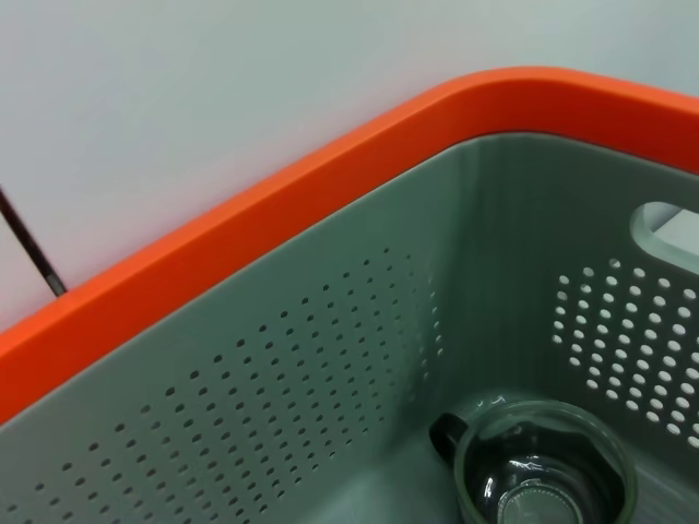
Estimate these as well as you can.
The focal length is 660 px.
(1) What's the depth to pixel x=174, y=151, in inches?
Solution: 8.3 inches
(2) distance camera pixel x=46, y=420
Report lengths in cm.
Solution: 20.9 centimeters
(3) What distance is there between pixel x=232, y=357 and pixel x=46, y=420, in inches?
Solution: 2.5 inches
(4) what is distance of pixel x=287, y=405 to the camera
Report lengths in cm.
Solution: 27.9 centimeters
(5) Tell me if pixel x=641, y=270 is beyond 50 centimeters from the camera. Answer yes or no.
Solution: No
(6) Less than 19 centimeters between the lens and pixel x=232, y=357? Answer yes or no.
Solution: No
